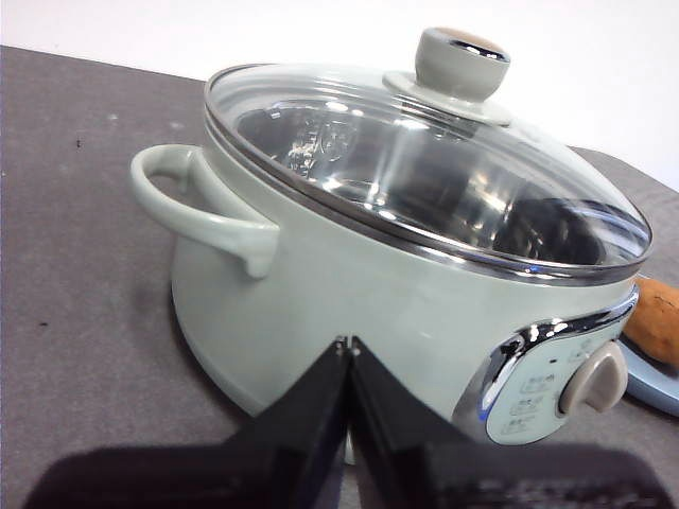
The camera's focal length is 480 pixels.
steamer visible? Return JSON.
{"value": true}
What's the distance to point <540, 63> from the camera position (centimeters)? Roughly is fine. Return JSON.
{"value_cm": 90}
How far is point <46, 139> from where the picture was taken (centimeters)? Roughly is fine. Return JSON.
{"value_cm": 43}
